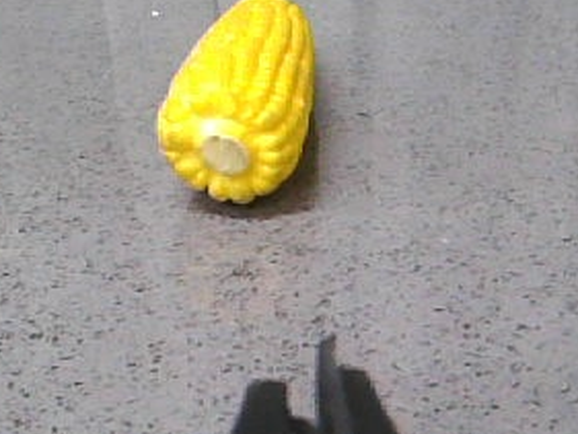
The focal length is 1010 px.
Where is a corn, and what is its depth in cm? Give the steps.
Position in the image: (237, 110)
Edges: (184, 66), (308, 127)
Span in pixels = sqrt((308 - 184)^2 + (127 - 66)^2) = 138 px
Real span: about 4.9 cm
Distance = focal length * real span / span in pixels = 1010 * 4.9 / 138 = 35.9 cm
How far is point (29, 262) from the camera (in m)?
0.33
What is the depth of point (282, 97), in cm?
34.5
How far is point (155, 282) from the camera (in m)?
0.31
